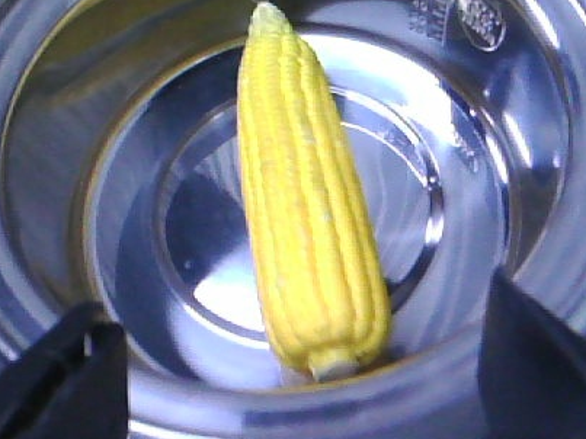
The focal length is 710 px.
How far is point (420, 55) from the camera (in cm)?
32.6
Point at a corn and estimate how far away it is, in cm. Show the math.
Pixel: (313, 246)
Opposite edges: (244, 202), (358, 178)
Apparent size = √((358 - 244)² + (202 - 178)²) = 116 px
Real size ≈ 4.6 cm
Distance = focal length × real size / apparent size = 710 × 4.6 / 116 = 28.2 cm
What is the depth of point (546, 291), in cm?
20.6
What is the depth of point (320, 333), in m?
0.24
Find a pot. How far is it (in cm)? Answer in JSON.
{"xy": [83, 162], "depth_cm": 31.2}
